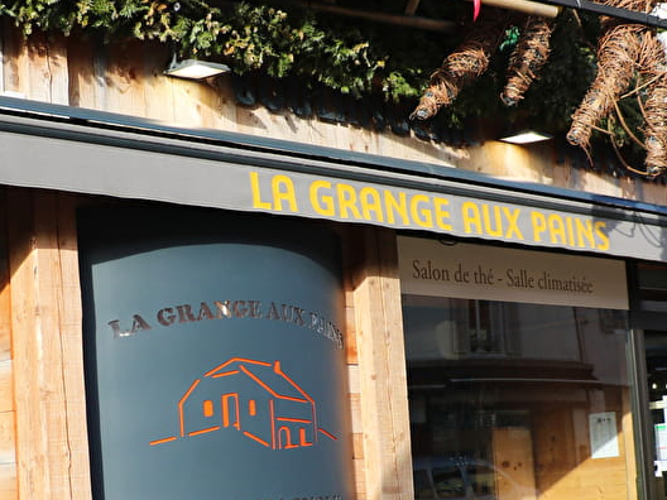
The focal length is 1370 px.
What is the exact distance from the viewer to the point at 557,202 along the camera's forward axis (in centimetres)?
754

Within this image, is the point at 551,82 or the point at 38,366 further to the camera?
the point at 551,82

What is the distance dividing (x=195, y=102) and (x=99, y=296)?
1.09m

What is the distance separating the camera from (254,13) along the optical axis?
6.21 metres

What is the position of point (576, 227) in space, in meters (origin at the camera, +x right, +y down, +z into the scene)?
(1.33, -0.11, 7.66)

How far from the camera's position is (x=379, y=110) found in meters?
7.07

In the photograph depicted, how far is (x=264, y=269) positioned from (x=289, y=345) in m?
0.36

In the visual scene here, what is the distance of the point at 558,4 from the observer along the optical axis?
7194 millimetres

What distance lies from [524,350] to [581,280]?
640mm

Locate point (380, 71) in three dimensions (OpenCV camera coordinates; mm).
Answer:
(227, -874, 6857)

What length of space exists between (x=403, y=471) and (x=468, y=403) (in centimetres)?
123

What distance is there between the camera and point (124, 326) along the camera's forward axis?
5.68 metres

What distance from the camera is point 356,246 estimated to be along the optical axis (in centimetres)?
686

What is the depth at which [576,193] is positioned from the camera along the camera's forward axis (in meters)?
7.70

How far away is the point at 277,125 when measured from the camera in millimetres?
6579

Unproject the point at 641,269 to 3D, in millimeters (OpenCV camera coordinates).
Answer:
(1999, 136, 9116)

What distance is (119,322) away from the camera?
5.68 m

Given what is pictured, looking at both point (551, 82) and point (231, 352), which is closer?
point (231, 352)

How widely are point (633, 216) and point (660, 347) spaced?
148 centimetres

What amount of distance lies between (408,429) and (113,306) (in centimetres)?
184

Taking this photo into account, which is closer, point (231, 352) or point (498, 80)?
point (231, 352)
